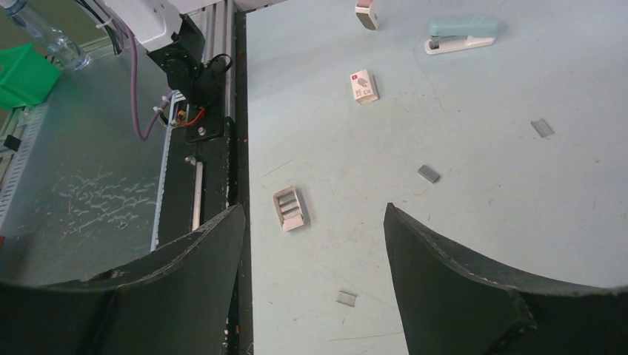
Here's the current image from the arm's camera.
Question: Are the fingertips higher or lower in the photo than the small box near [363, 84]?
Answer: lower

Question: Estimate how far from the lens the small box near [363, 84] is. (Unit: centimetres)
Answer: 50.8 cm

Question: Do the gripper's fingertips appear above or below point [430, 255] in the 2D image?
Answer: above

